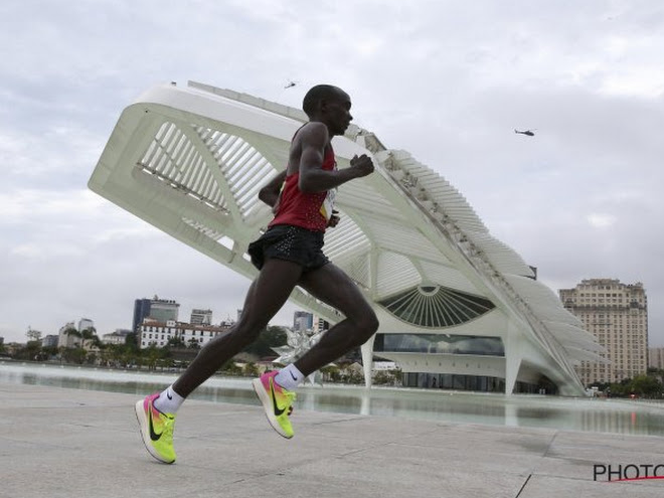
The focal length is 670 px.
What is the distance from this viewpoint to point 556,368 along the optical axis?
47.3 metres

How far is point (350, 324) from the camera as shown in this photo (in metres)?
3.31

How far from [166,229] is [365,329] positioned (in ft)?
85.5

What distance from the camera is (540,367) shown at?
4792 centimetres

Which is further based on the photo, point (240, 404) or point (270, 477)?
point (240, 404)

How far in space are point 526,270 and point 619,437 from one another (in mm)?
25600

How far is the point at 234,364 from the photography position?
79.7 m

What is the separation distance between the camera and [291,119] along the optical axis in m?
19.5

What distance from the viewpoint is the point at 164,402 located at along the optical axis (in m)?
3.21

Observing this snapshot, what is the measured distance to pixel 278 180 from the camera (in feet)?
12.2

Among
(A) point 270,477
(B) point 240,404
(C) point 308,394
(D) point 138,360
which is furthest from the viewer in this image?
(D) point 138,360

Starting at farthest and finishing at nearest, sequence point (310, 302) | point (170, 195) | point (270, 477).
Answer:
1. point (310, 302)
2. point (170, 195)
3. point (270, 477)

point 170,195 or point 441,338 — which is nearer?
point 170,195

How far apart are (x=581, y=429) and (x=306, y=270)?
7.47 meters

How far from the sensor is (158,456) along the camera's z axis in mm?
3095

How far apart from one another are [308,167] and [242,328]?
31.9 inches

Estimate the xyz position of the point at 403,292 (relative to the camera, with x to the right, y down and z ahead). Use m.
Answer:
(5.07, 3.05, 47.40)

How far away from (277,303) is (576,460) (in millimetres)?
2571

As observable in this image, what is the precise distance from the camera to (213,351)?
317cm

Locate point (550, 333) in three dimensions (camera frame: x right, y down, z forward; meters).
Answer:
(14.02, 5.41, 43.02)

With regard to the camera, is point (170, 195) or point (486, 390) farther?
point (486, 390)

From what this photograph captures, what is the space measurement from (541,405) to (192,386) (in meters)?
20.5

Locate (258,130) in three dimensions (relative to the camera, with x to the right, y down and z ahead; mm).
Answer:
(-2060, -3308, 18768)
